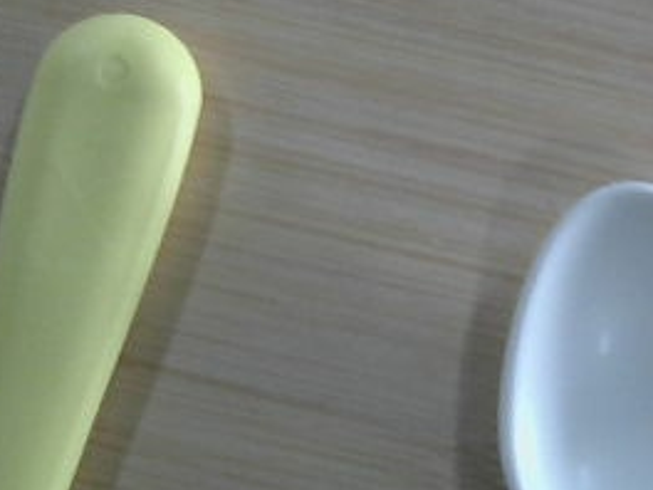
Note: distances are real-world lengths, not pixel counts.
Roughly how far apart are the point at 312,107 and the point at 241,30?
1.5cm

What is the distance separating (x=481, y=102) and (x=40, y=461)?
77 millimetres

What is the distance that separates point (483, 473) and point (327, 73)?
6.0cm

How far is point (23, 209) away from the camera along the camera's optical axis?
0.163m

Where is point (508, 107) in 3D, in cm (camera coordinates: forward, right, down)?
(16.1, 2.6, -2.0)

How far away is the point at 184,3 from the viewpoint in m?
0.169

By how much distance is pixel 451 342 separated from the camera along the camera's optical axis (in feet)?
0.525

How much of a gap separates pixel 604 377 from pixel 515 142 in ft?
0.115

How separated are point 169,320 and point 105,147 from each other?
2.5 centimetres

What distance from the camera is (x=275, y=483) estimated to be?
6.38 inches

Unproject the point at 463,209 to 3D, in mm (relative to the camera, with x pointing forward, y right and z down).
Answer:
(161, 19, -5)

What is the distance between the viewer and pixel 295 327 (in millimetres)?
163

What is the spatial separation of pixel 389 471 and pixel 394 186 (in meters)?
0.039

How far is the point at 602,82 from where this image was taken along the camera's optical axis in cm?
16.0

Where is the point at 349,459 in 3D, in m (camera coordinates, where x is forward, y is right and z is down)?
(0.161, 0.003, 0.029)

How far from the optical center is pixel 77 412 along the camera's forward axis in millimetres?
164

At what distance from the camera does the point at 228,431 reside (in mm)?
164

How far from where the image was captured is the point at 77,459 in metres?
0.164
